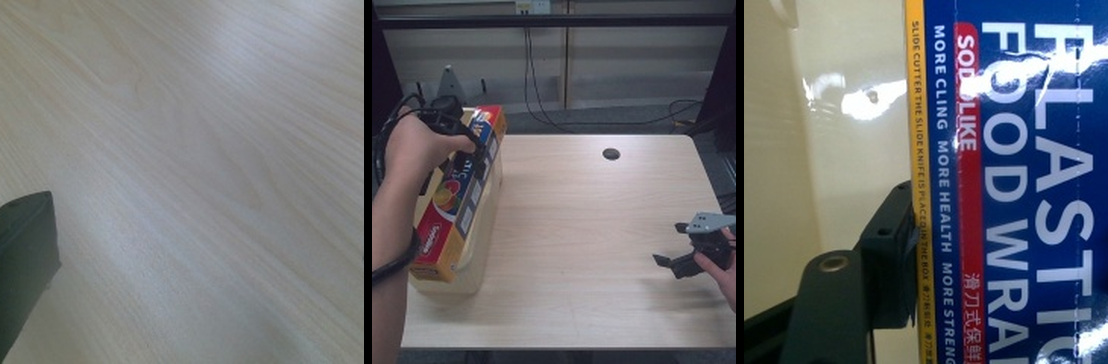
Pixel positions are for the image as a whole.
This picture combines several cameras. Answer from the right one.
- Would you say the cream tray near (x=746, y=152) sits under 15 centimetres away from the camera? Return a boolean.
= false
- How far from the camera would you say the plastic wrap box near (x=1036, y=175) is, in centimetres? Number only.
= 7.9
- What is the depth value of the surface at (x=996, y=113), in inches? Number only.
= 3.1
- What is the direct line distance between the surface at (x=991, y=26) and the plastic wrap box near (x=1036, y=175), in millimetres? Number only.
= 37
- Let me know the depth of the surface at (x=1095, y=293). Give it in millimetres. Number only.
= 80
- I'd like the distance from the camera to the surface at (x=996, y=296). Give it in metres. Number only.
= 0.082
